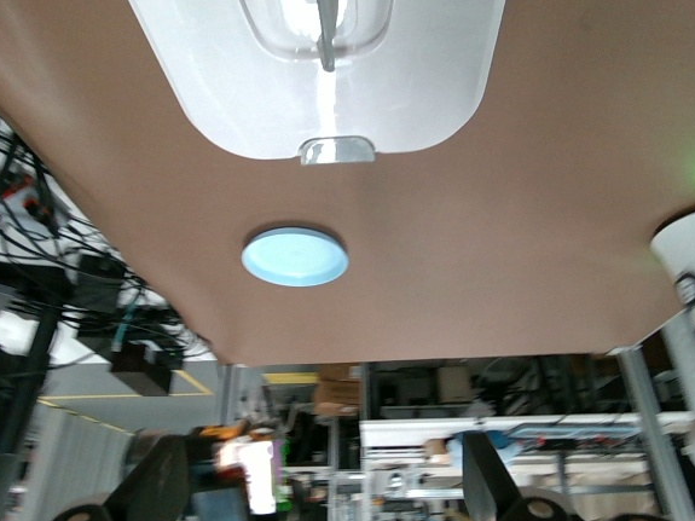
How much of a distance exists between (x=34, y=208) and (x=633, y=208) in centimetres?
92.4

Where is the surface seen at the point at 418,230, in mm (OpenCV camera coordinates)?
(120, -50, 785)

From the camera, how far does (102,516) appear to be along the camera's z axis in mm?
104

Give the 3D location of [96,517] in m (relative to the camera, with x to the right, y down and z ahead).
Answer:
(-0.056, 0.058, 0.104)

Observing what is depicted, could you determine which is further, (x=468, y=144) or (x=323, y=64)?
(x=468, y=144)

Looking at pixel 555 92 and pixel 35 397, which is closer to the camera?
pixel 555 92

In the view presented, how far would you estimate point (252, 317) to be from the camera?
109.2cm

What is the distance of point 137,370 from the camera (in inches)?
44.35

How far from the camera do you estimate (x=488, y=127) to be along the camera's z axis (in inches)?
23.22

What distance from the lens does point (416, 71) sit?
340 millimetres

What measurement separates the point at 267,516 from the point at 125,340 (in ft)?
2.988

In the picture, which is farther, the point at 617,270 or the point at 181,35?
the point at 617,270

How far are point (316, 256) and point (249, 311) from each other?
301 mm

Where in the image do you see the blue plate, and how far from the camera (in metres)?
(294, 255), 0.841 metres

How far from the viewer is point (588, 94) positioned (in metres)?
0.546

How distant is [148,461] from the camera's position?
0.423 feet

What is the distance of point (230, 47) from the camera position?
0.326m

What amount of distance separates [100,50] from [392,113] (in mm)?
335
